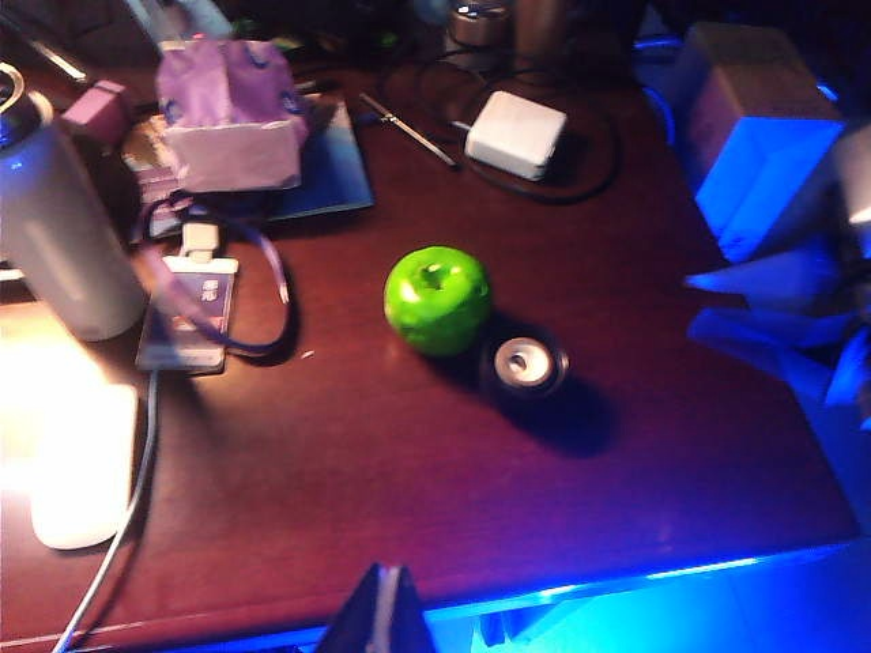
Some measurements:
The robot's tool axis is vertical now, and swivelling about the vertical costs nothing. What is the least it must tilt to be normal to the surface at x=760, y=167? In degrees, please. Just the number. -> 88
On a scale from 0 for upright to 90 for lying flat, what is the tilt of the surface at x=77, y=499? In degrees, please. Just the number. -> 84
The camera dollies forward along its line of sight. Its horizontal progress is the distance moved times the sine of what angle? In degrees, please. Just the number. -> 33
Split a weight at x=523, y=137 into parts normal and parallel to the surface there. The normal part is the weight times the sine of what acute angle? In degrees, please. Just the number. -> 88
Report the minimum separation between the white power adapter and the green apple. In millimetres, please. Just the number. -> 166
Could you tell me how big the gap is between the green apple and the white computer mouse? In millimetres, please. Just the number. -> 182
